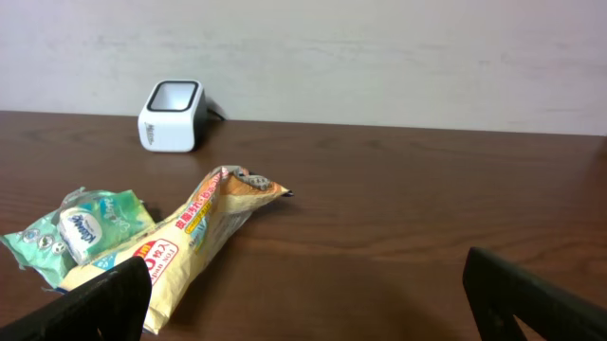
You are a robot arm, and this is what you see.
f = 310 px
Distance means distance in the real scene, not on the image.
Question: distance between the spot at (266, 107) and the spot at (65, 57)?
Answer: ~0.389 meters

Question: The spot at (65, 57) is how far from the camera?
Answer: ~0.577 meters

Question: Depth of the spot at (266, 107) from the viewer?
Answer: ~0.603 meters

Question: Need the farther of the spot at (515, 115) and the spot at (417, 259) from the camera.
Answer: the spot at (515, 115)

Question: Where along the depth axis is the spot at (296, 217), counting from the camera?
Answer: ~0.369 meters

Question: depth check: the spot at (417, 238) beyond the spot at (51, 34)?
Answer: no

